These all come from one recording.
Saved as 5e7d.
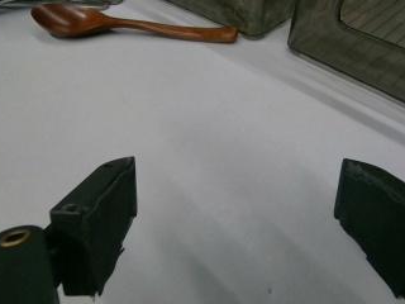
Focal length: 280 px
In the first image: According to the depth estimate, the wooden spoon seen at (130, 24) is 0.233 m from the camera.
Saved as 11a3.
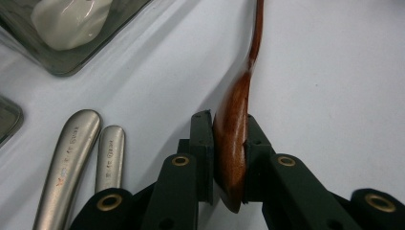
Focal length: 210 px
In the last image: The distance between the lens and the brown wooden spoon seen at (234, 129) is 0.079 m.
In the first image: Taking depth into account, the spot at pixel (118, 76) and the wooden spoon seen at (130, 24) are 0.060 m apart.
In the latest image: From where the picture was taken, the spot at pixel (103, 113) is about 0.117 m away.
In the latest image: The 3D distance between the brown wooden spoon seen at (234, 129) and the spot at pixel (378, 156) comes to 0.095 m.
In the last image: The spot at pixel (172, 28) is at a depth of 0.145 m.
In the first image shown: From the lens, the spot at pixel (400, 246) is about 0.067 m away.
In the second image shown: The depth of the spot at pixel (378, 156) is 0.115 m.
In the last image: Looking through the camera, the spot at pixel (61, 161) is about 0.099 m away.
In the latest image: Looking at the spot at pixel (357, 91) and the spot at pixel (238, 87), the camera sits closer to the spot at pixel (238, 87).
